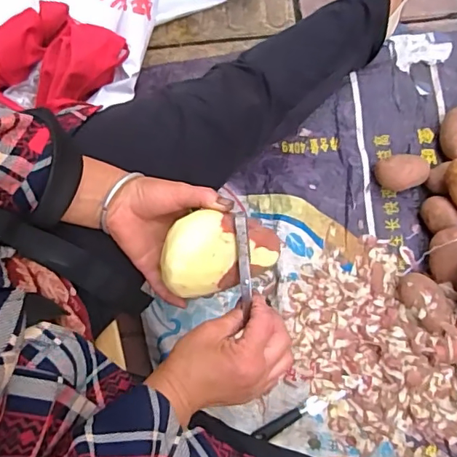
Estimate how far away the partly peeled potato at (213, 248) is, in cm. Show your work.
Opposite edges: (161, 253), (279, 253)
Actual span ~ 11.6 cm
Span in the image = 279 - 161 = 118 px
Focal length ~ 500 px
Depth = focal length * actual span / span in the image = 500 * 11.6 / 118 = 49.2 cm
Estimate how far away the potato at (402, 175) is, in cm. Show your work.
Opposite edges: (373, 171), (430, 171)
Actual span ~ 9.3 cm
Span in the image = 430 - 373 = 57 px
Depth = focal length * actual span / span in the image = 500 * 9.3 / 57 = 81.6 cm
